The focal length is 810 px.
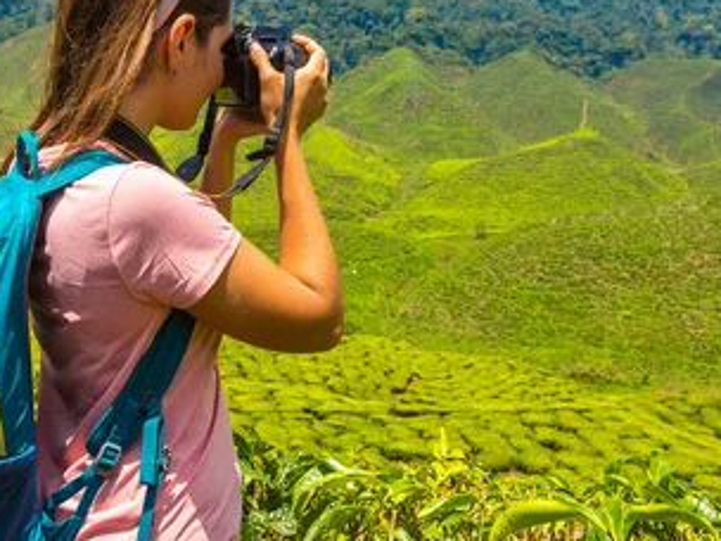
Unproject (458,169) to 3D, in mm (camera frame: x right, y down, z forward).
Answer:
(7707, -7997, 63872)

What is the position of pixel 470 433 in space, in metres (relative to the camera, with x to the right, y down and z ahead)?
(1.65, 2.43, 12.52)

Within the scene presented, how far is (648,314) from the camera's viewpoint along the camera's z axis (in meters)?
28.0

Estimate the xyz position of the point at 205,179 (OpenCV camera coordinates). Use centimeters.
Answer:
(-32, -19, 164)

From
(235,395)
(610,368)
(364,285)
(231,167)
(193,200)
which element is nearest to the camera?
(193,200)

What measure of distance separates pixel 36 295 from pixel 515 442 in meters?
11.8

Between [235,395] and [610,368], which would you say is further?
[610,368]

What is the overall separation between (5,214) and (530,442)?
39.5 ft

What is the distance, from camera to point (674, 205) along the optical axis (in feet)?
116

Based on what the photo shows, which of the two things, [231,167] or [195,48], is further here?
[231,167]

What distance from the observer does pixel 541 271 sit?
32452 mm

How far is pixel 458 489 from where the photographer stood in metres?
1.79

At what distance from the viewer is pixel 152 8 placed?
3.93 feet

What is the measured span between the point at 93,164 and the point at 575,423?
1309cm

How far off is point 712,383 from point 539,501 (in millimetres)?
24548

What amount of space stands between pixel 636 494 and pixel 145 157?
1.01m

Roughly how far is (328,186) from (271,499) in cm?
5821

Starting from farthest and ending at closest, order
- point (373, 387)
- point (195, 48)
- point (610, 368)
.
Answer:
point (610, 368)
point (373, 387)
point (195, 48)

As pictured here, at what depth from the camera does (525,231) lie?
122 ft

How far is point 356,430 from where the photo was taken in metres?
12.6

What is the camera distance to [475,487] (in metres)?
1.74

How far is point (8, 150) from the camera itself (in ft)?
4.28

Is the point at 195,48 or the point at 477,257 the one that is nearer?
the point at 195,48
